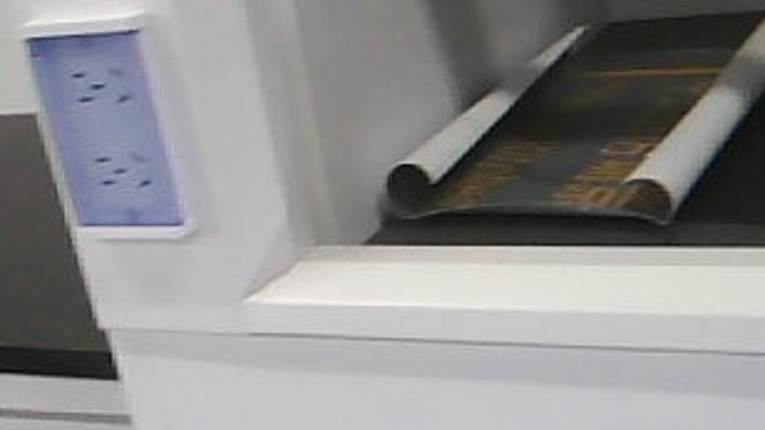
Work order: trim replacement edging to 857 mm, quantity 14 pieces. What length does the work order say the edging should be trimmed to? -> The work order says to trim it to 857 mm.
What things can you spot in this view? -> I can see a blue socket panel in a white frame, a dark sheet with rolled-up edges, and white panels and ledges.
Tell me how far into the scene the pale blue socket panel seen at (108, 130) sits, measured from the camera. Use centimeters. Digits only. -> 57.7
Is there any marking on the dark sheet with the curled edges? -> Yes, it has blurry orange-gold markings and a thin line of a similar colour.
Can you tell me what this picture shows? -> It shows a white surface with a pale blue socket panel on the left and a dark sheet with curled edges lying in a recess on the right.
